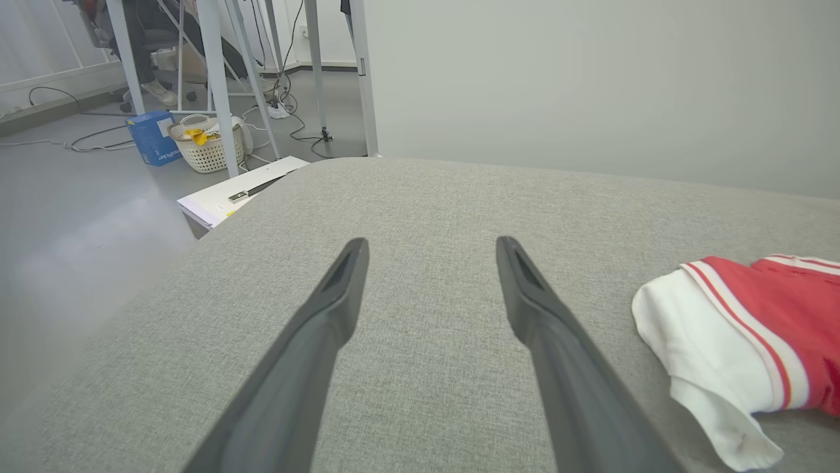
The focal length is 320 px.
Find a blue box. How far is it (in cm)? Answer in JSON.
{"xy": [159, 150], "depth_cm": 119.9}
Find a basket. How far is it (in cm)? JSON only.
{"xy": [202, 156], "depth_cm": 110.7}
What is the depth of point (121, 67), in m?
1.97
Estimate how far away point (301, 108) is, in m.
1.81
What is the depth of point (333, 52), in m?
2.50
